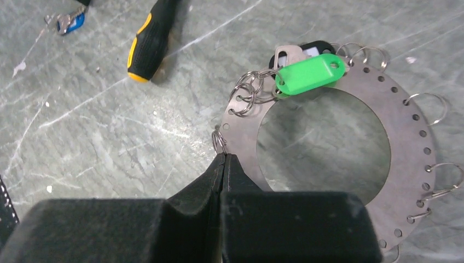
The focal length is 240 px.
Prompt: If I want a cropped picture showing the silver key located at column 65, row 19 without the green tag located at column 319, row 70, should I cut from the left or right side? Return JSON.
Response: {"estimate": "right"}

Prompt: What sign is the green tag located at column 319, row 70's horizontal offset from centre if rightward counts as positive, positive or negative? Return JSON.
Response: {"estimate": "positive"}

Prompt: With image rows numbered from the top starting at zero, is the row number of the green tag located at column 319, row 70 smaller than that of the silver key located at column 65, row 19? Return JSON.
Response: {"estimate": "no"}

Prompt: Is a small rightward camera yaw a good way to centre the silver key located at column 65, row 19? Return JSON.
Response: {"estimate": "no"}

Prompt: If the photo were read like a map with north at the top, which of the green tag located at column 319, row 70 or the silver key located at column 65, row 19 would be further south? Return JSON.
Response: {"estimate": "the green tag"}

